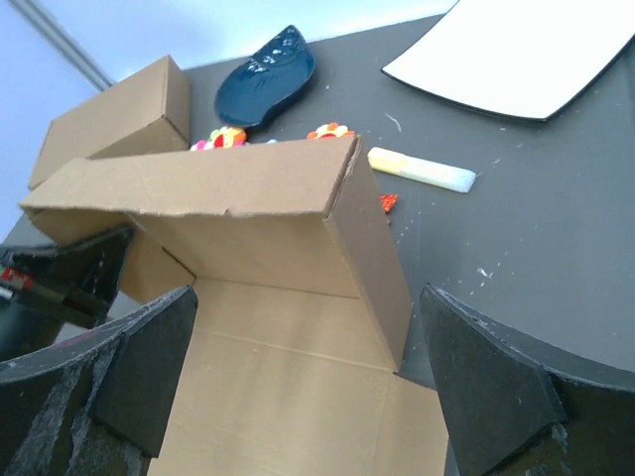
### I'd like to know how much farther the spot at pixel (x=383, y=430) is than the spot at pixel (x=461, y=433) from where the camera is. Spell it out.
One hundred eighty-seven millimetres

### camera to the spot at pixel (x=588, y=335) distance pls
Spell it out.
Two hundred seventy-six millimetres

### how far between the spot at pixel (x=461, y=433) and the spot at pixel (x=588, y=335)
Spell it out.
Two hundred twenty-seven millimetres

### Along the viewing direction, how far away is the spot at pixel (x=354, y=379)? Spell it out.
Three hundred twenty-four millimetres

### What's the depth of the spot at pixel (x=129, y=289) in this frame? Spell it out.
Three hundred ninety-three millimetres

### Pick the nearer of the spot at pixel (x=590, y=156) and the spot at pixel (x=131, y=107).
The spot at pixel (x=590, y=156)

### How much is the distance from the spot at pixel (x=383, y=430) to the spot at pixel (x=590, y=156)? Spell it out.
Two hundred ninety-eight millimetres

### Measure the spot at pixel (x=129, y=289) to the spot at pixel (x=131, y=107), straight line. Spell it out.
Three hundred fifty-one millimetres

